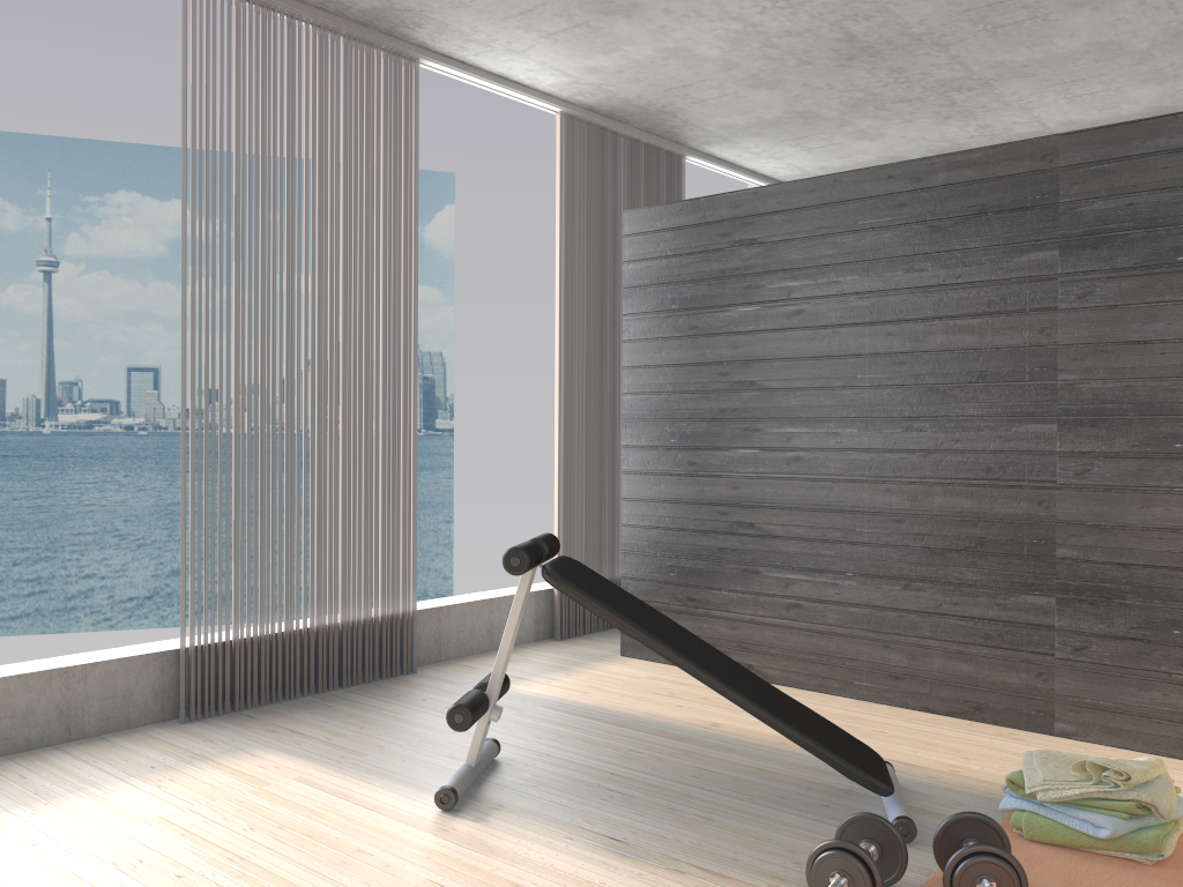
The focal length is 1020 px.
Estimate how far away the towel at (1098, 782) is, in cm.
277.6
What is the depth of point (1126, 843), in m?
2.715
